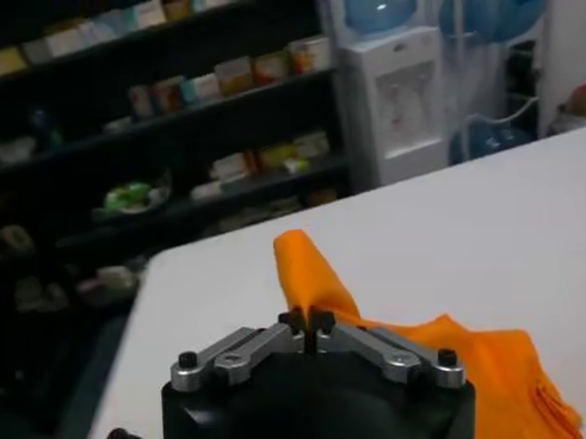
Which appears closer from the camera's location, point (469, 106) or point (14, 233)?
point (14, 233)

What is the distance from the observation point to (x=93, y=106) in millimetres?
1706

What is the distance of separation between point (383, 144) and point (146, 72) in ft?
3.457

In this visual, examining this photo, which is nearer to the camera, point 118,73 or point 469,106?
point 118,73

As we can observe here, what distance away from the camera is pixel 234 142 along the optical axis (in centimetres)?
185.1

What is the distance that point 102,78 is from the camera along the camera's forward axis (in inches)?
65.20

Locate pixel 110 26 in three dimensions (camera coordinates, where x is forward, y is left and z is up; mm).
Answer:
(1404, 663, 697)

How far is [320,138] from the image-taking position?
70.24 inches

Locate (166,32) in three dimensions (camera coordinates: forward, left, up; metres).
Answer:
(1.607, 0.524, 0.770)

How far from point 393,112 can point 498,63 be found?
75.2 centimetres

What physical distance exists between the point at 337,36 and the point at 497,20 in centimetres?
59.4

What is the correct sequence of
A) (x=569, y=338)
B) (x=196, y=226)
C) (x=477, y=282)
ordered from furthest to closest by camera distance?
(x=196, y=226)
(x=477, y=282)
(x=569, y=338)

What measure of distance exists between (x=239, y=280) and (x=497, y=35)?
1.407 metres

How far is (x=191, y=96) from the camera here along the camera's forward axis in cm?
165.5

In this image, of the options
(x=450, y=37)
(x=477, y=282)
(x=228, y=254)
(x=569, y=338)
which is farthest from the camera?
(x=450, y=37)

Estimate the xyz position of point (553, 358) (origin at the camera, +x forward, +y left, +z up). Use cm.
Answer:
(35.3, -23.5, -12.5)

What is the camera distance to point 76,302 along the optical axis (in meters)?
1.806

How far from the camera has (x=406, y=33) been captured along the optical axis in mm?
1438

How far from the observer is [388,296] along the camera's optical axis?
0.473 metres

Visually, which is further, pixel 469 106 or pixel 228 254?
pixel 469 106

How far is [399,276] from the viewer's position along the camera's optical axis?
49.6 centimetres

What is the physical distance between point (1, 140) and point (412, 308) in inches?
76.59

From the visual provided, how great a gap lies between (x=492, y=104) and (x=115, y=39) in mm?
1727
